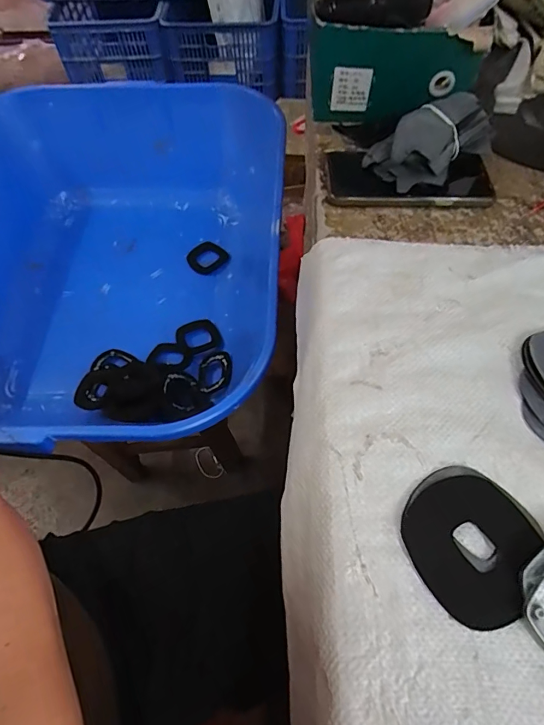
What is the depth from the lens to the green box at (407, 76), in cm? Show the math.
Edge pixels: (309, 62), (476, 80)
True span across the line of sight ≈ 17.9 cm
Span in pixels = √((476 - 309)² + (80 - 62)²) = 168 px
Focal length ≈ 430 px
Distance from the camera = focal length × true span / span in pixels = 430 × 17.9 / 168 = 45.8 cm
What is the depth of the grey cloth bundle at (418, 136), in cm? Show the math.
Edge pixels: (379, 177), (478, 99)
True span across the line of sight ≈ 12.7 cm
Span in pixels = √((478 - 379)² + (177 - 99)²) = 126 px
Distance from the camera = focal length × true span / span in pixels = 430 × 12.7 / 126 = 43.3 cm
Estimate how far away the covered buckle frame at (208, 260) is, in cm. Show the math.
Edge pixels: (191, 269), (223, 248)
True span across the line of sight ≈ 6.5 cm
Span in pixels = √((223 - 191)² + (269 - 248)²) = 38 px
Distance from the camera = focal length × true span / span in pixels = 430 × 6.5 / 38 = 73.6 cm
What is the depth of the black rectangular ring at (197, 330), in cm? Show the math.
Edge pixels: (176, 344), (218, 330)
True span across the line of sight ≈ 6.6 cm
Span in pixels = √((218 - 176)² + (344 - 330)²) = 44 px
Distance from the camera = focal length × true span / span in pixels = 430 × 6.6 / 44 = 64.5 cm
